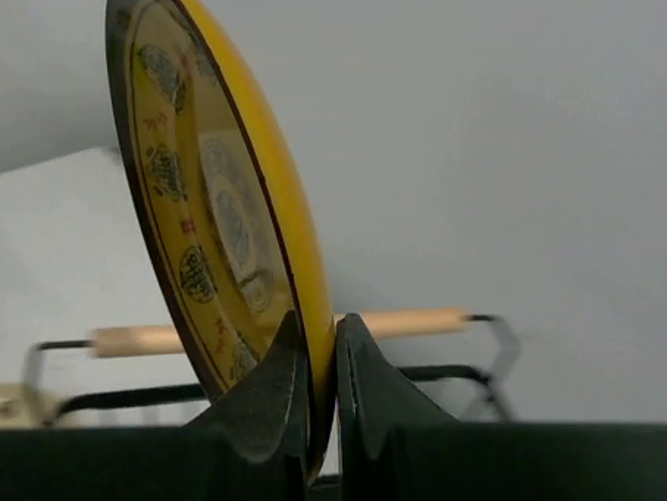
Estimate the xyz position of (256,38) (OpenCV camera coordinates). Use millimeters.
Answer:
(-95, -260, 706)

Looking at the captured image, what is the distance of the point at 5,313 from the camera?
62.2cm

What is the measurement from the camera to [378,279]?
0.689 metres

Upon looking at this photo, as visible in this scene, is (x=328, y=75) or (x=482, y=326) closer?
(x=482, y=326)

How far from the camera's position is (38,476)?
32 millimetres

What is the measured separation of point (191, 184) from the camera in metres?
0.196

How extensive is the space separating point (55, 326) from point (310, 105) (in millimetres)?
375

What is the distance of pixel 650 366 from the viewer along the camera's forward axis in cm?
47.6

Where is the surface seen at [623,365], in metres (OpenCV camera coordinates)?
(0.248, 0.098, 0.492)

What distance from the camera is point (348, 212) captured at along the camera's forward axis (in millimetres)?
687

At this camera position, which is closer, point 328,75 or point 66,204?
point 328,75

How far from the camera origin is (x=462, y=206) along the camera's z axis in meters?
0.562

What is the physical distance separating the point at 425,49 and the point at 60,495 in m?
0.547

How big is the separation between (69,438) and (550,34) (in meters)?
0.480

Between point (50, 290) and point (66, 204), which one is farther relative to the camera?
point (66, 204)

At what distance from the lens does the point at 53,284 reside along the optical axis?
0.662 m

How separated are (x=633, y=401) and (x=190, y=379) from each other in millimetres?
418

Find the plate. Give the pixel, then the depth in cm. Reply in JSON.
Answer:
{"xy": [213, 200], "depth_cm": 19.1}
